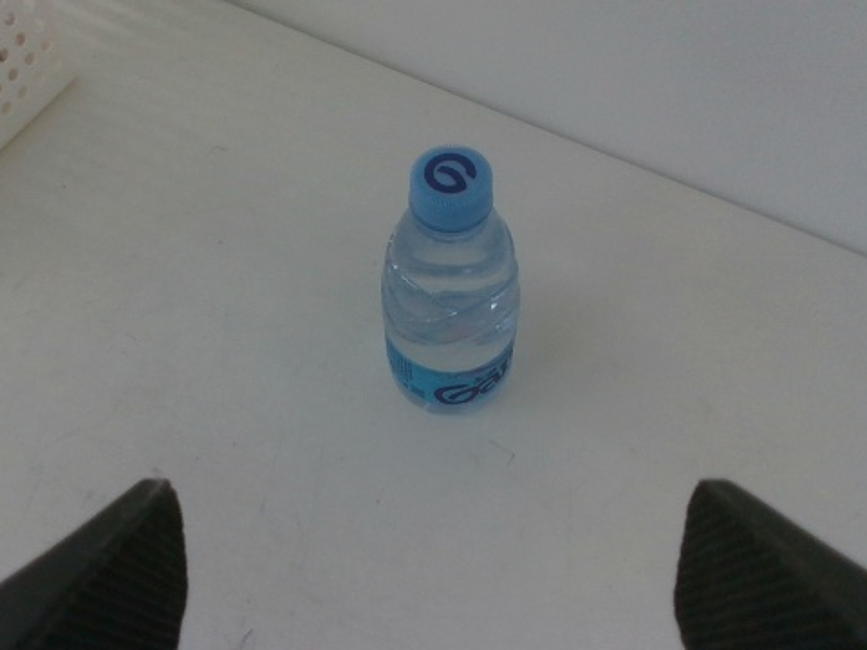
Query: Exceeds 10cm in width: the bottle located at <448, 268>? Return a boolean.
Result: false
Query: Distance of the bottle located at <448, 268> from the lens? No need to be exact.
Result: I'd say 0.34m.
